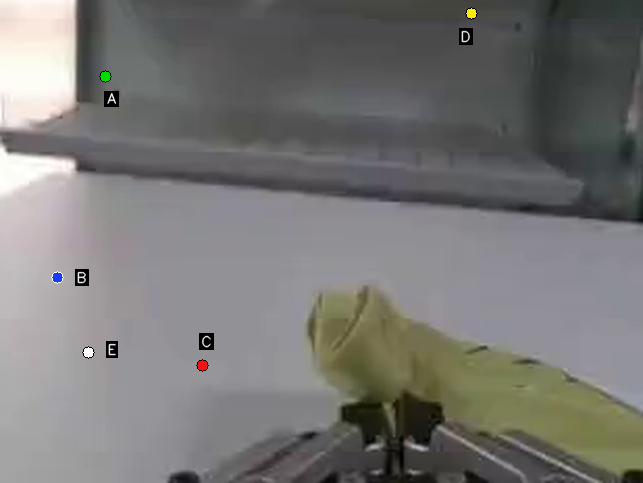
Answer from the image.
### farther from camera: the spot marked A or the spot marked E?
It would be the spot marked A.

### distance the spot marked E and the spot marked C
Straight line: 51 mm.

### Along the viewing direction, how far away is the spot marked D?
Roughly 1327 mm from the viewpoint.

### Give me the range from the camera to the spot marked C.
It's roughly 300 mm from the lens.

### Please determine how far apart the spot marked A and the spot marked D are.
Best guess: 739 mm.

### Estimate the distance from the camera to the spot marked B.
That's 378 mm.

